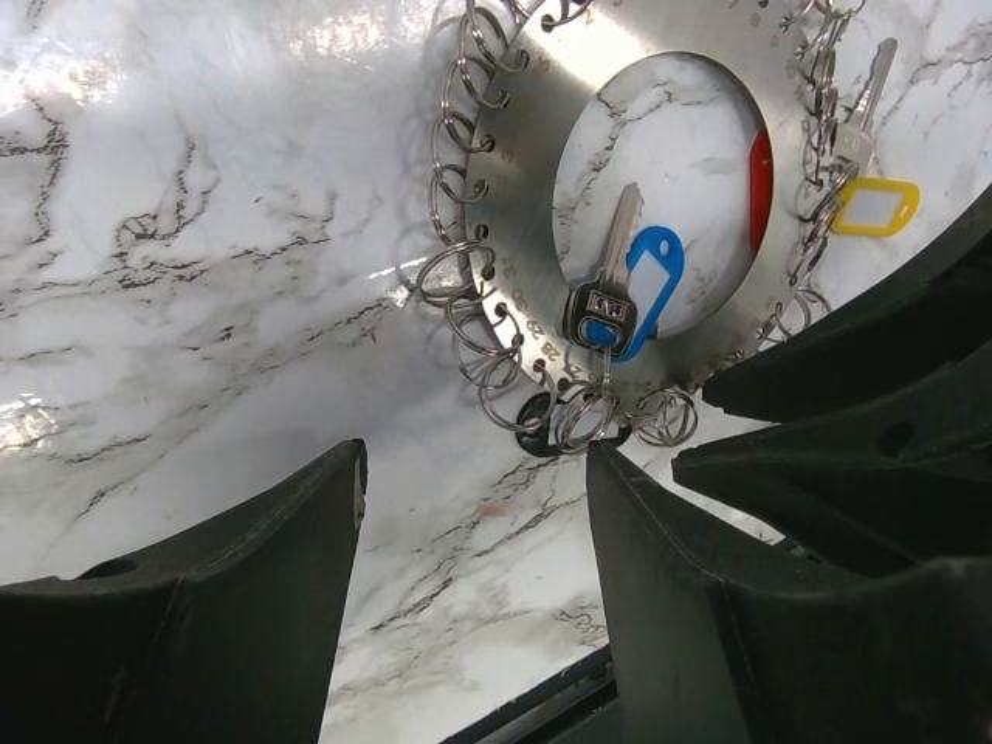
(1) How far are the gripper fingertips from the blue tag at x=656, y=259? Answer in a sentence.
Solution: I estimate 95 mm.
(2) Compute the depth of the yellow tag at x=862, y=194 in camera coordinates. Answer in a sentence.
Solution: I'd estimate 234 mm.
(3) gripper to the silver key at x=856, y=143: go left or go right? Answer in a sentence.
Solution: Pretty sure it's right.
(4) Which way must you shift to be aligned with the yellow tag at x=862, y=194: left or right? Tell me briefly.
Solution: Right, I think.
(5) If we only count the gripper's forward direction, how far is the silver key at x=856, y=143 from the fingertips? Tell me briefly.
Solution: Looks like 132 mm.
